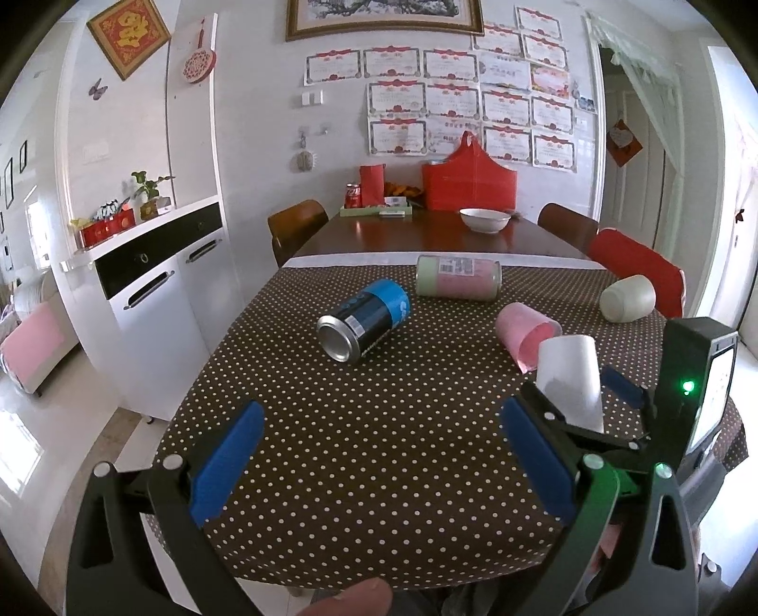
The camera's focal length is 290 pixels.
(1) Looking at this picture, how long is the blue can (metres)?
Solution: about 0.127 m
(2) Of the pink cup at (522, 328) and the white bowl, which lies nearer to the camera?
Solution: the pink cup
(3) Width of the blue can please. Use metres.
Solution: about 0.061 m
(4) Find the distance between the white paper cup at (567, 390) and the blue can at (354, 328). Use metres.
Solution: about 0.220 m
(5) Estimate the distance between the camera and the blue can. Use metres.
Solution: about 0.315 m
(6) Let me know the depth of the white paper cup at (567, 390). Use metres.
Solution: about 0.183 m
